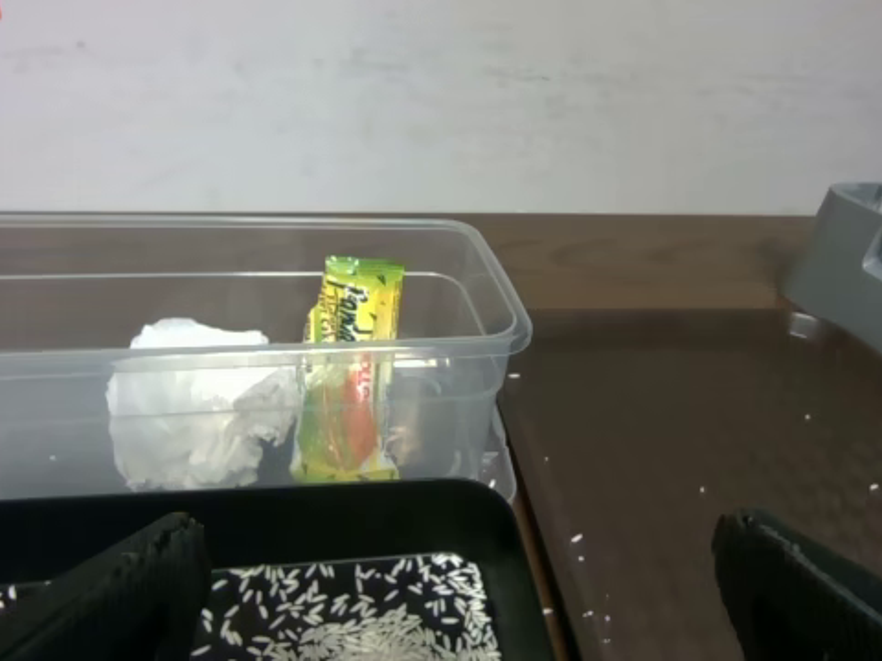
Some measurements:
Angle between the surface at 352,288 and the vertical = 44 degrees
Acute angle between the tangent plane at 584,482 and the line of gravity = 90 degrees
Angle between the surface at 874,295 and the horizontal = 87 degrees
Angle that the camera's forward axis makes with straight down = 56 degrees
